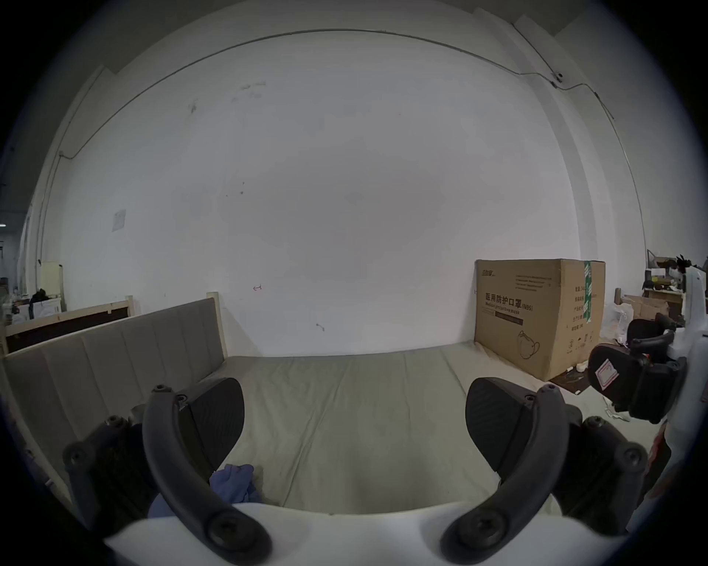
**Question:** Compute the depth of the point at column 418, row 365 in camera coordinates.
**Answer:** 90.9 centimeters

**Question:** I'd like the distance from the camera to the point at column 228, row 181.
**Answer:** 98.9 centimeters

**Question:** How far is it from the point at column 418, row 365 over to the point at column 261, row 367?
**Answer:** 76.0 centimeters

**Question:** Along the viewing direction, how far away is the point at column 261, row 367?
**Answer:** 91.8 centimeters

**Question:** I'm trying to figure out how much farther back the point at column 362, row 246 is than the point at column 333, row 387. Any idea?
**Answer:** 30.9 centimeters

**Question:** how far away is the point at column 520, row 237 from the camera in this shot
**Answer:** 111.7 centimeters

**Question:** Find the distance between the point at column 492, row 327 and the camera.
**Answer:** 97.7 centimeters

